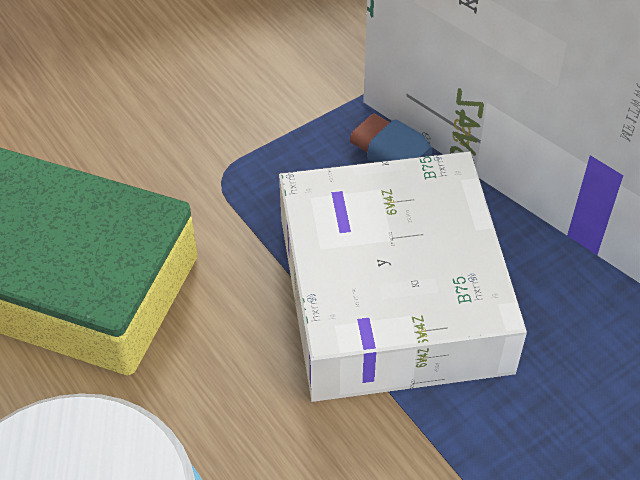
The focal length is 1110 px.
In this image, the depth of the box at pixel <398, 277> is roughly 36.3 centimeters.
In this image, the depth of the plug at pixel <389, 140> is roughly 42.2 centimeters.
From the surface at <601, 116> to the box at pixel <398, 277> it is 8.4 centimeters.
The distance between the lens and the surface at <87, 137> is 44.1 centimeters.
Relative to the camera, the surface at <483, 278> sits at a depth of 36.3 centimeters.
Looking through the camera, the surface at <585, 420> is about 36.2 centimeters away.
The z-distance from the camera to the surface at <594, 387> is 37.0 centimeters.
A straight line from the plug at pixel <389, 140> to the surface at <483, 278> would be 8.2 centimeters long.
